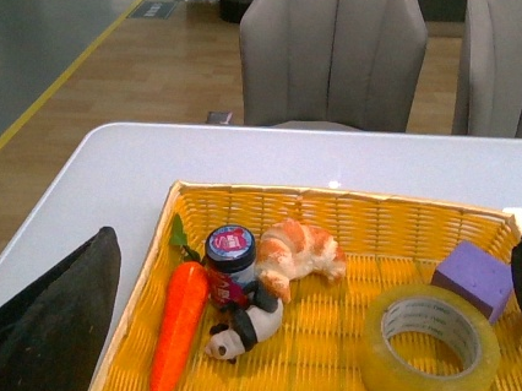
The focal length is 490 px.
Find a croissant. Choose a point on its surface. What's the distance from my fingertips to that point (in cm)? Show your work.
Where the fingertips would meet: pixel (309, 248), depth ≈ 10.2 cm
Croissant: pixel (295, 249), depth ≈ 49.0 cm
Ahead = object depth - fingertip depth = 49.0 - 10.2 = 38.8 cm
Right of the fingertips ≈ 2.1 cm
Down from the fingertips ≈ 8.3 cm
Distance = √(ahead² + right² + down²) = √(38.8² + 2.1² + 8.3²) = 39.7 cm
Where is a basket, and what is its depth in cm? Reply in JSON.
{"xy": [298, 383], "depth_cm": 42.0}
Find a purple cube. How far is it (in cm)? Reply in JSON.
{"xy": [472, 273], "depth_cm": 45.0}
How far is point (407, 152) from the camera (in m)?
0.772
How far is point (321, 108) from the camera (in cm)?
111.9
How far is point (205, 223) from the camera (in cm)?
55.5
